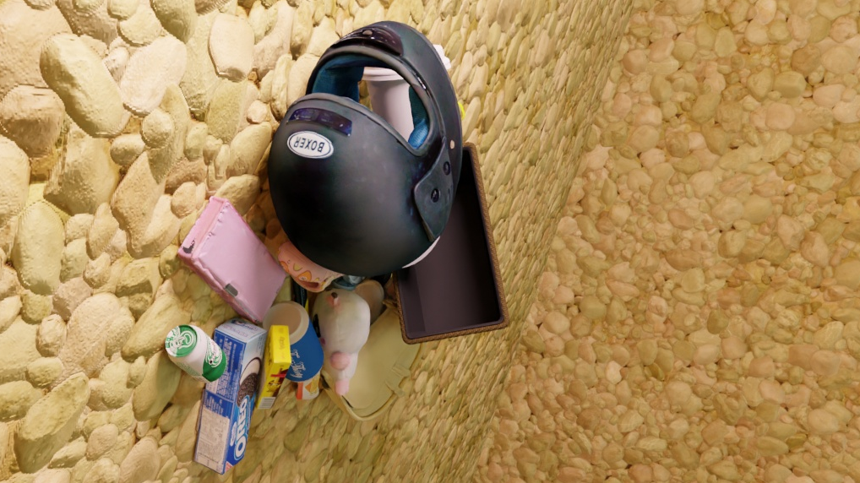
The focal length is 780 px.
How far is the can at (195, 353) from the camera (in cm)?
100.4
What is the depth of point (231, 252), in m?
1.014
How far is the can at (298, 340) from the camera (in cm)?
121.0
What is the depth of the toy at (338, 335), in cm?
130.4
